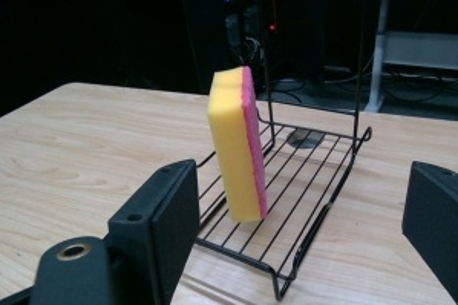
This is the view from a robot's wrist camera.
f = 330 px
<question>narrower than 5 cm, the sponge located at (232,104)? Format: JSON</question>
<answer>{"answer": true}</answer>
